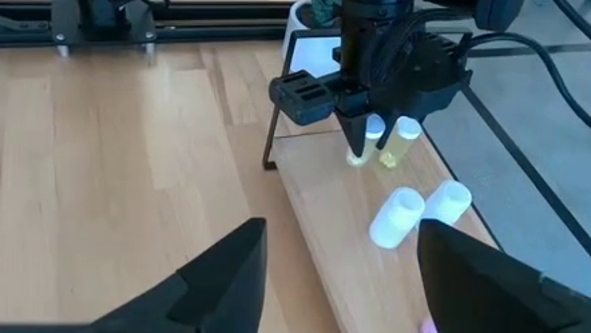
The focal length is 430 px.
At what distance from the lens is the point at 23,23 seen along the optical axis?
549mm

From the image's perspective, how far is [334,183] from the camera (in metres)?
0.458

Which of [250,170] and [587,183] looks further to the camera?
[587,183]

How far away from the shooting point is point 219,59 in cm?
61.9

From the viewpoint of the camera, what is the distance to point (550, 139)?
85.19 inches

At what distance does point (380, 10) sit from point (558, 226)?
1.820m

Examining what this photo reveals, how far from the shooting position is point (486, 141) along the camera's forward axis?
2.036 meters

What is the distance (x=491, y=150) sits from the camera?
200.2 centimetres

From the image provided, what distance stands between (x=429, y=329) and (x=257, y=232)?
325mm

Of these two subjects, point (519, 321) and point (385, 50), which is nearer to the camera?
point (519, 321)

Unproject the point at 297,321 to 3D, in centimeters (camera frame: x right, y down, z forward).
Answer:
(0.2, 14.5, 40.2)

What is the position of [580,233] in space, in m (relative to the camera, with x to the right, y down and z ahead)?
(1.205, 0.282, 1.790)

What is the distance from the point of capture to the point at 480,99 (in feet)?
7.399

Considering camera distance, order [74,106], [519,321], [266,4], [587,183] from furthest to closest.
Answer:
1. [587,183]
2. [266,4]
3. [74,106]
4. [519,321]

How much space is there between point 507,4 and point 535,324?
0.902 feet

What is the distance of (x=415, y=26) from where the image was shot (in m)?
0.336

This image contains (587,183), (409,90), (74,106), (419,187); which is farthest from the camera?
(587,183)

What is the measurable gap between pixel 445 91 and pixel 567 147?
2222 millimetres

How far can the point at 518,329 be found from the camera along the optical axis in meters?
0.064

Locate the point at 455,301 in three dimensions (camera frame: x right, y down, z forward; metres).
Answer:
(0.032, 0.027, 0.084)

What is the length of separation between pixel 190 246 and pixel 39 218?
0.146 meters

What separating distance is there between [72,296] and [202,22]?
436 mm

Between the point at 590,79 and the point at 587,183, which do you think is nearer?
the point at 587,183
